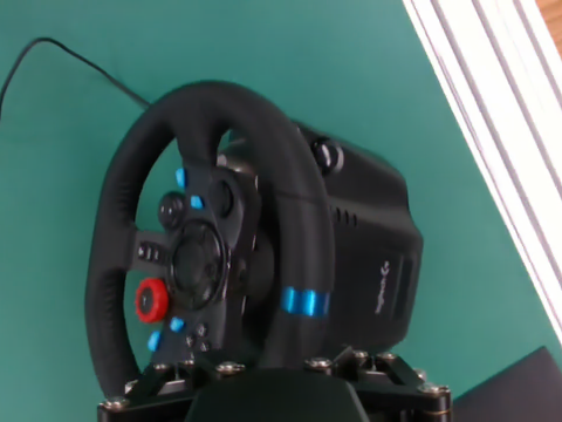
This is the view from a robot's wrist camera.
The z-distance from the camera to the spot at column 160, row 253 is 426 millimetres.
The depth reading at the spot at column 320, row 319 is 297 millimetres.
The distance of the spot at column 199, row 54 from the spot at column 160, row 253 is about 242 millimetres.
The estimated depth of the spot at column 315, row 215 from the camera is 302 millimetres.
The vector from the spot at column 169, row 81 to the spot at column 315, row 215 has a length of 326 millimetres.
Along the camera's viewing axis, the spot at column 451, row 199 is 572 millimetres out.
